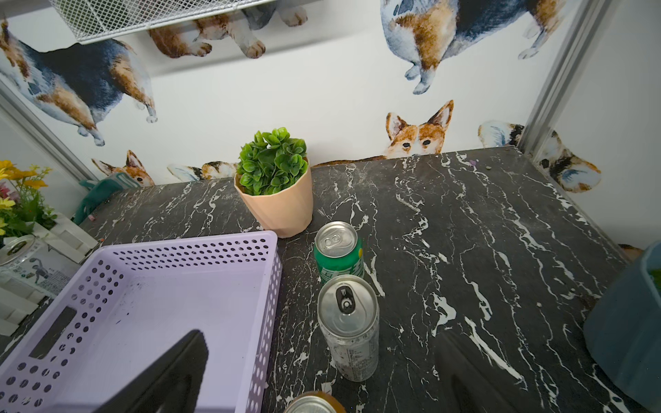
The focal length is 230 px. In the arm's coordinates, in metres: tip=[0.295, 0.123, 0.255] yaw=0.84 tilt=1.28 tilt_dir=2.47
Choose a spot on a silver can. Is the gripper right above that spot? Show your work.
Silver can: pixel (347, 306)
Spot straight below the gripper: below the picture
Offset right in the picture ~ 0.005 m
Offset up in the picture ~ 0.061 m
Picture right, in the arm's axes = (cos(yaw), sin(yaw)) = (cos(0.84), sin(0.84)) = (0.667, 0.745)
Picture up, in the arm's axes = (-sin(yaw), cos(yaw)) = (-0.745, 0.667)
Move = offset right * picture right + offset up * picture up = 0.005 * (0.667, 0.745) + 0.061 * (-0.745, 0.667) = (-0.042, 0.044) m
Target = tip + move = (0.295, 0.123) + (-0.042, 0.044) = (0.253, 0.167) m
Length of the move = sqrt((-0.042)**2 + 0.044**2) = 0.061 m
Lined up (within 0.02 m)? 0.061 >= 0.02, so no
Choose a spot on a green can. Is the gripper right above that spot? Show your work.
Green can: pixel (338, 244)
Spot straight below the gripper: below the picture
Offset right in the picture ~ -0.003 m
Offset up in the picture ~ 0.148 m
Picture right, in the arm's axes = (cos(yaw), sin(yaw)) = (cos(0.84), sin(0.84)) = (0.667, 0.745)
Picture up, in the arm's axes = (-sin(yaw), cos(yaw)) = (-0.745, 0.667)
Move = offset right * picture right + offset up * picture up = -0.003 * (0.667, 0.745) + 0.148 * (-0.745, 0.667) = (-0.112, 0.096) m
Target = tip + move = (0.295, 0.123) + (-0.112, 0.096) = (0.183, 0.219) m
Length of the move = sqrt((-0.112)**2 + 0.096**2) = 0.148 m
Lined up (within 0.02 m)? 0.148 >= 0.02, so no
